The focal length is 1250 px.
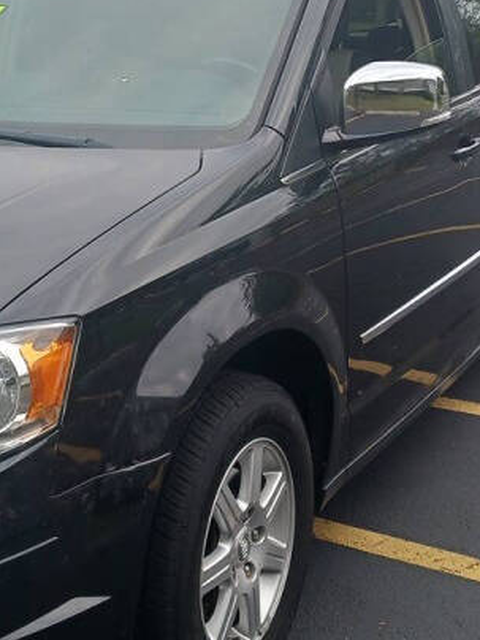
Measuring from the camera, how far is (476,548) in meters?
3.81

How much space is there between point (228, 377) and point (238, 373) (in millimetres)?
53

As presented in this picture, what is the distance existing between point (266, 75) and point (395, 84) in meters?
0.33

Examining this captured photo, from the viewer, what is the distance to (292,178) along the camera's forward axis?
303 cm

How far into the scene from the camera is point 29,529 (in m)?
2.27

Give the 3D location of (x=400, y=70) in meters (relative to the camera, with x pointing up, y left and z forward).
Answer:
(0.65, -0.42, 3.23)

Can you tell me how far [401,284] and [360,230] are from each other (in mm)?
353

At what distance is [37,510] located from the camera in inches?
89.4

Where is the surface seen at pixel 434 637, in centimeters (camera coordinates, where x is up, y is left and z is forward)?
(-80, -49, 333)

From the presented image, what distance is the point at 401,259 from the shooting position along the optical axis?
11.8ft

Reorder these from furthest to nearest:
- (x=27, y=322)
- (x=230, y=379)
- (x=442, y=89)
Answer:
(x=442, y=89)
(x=230, y=379)
(x=27, y=322)

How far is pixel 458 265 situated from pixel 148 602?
189 centimetres

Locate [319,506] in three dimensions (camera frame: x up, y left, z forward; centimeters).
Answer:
(-48, -21, 339)

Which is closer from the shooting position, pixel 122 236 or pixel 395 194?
pixel 122 236

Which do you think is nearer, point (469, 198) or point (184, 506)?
point (184, 506)

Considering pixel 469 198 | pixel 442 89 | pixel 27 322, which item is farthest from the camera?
pixel 469 198

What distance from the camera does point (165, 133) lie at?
3.07m

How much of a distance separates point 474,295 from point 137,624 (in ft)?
6.86

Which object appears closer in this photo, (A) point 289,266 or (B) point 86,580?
(B) point 86,580

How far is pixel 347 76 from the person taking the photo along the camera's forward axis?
11.2ft

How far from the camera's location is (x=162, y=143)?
3014 mm

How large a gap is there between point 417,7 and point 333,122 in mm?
938

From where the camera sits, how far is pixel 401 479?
4.28 metres
